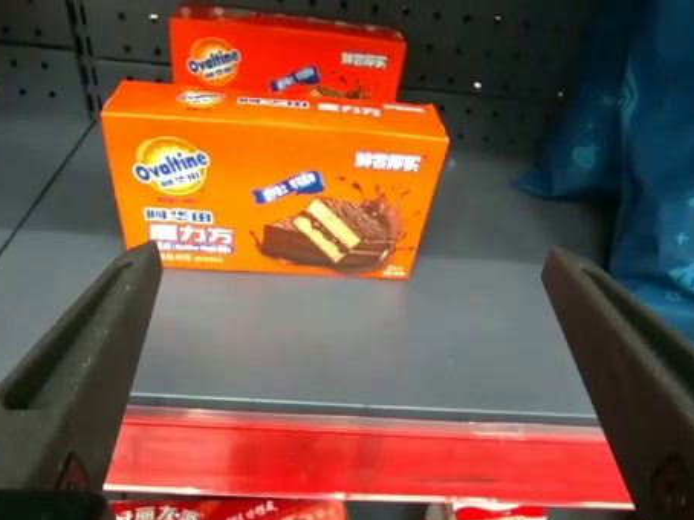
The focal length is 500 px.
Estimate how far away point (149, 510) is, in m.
0.496
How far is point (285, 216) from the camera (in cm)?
28.4
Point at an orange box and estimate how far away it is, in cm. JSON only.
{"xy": [269, 184], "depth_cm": 26.9}
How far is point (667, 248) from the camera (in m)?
0.284
